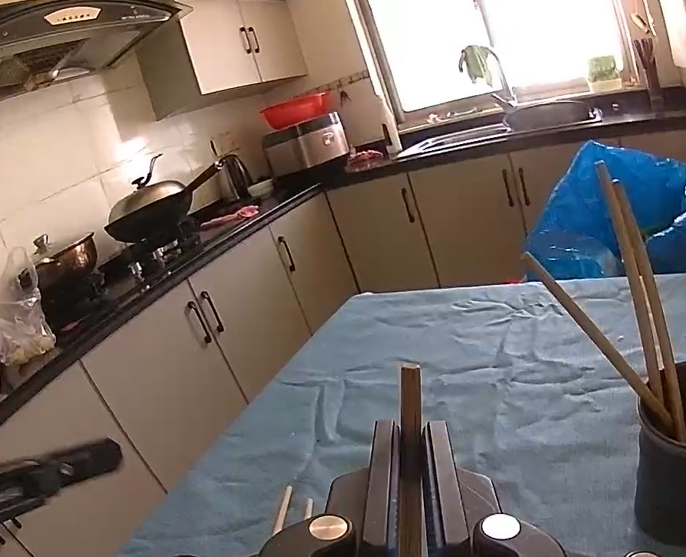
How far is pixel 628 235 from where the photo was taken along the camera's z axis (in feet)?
0.731

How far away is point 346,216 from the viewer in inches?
71.99

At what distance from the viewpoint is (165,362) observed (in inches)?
45.34

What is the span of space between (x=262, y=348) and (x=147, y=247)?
488 mm

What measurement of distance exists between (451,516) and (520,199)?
1.535m

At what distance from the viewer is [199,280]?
1276mm

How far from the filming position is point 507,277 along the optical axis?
1620mm

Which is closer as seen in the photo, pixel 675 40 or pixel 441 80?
pixel 675 40

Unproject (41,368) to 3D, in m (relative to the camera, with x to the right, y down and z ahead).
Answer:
(-0.674, 0.180, 0.870)

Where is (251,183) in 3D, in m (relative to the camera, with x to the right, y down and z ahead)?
(-0.406, -0.418, 2.024)

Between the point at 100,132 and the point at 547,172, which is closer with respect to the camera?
the point at 547,172

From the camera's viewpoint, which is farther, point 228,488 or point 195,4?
point 195,4

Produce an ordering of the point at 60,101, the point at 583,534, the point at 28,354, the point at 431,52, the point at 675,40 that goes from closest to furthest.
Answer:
1. the point at 583,534
2. the point at 28,354
3. the point at 675,40
4. the point at 60,101
5. the point at 431,52

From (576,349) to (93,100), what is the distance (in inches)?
71.12

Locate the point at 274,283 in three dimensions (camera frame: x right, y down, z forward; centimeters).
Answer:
(-22.7, 1.6, 153.9)

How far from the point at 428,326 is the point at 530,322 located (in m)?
0.135

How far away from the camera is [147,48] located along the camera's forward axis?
1655mm

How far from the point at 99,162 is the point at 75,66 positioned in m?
0.388

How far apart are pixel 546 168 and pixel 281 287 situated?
0.952 meters

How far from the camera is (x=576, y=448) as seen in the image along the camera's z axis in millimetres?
329

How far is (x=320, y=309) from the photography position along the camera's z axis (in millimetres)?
1736

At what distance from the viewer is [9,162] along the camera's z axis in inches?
49.38

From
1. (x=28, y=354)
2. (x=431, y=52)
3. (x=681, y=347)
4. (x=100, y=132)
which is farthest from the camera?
(x=431, y=52)
